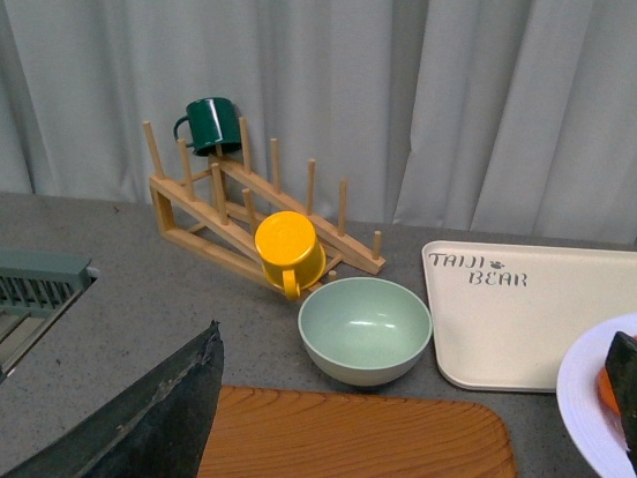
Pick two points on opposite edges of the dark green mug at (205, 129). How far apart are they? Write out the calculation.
Actual span ~ 7.5 cm
Endpoints: (201, 99), (209, 153)
Apparent span = sqrt((209 - 201)**2 + (153 - 99)**2) = 55 px
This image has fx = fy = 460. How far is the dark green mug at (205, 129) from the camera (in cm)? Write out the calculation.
Depth = focal length * actual span / apparent span = 460 * 7.5 / 55 = 62.7 cm
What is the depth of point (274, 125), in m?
0.685
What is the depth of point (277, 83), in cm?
65.3
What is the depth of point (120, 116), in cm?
70.1
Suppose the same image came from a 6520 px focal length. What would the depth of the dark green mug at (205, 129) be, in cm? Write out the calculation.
Depth = focal length * actual span / apparent span = 6520 * 7.5 / 55 = 889.1 cm
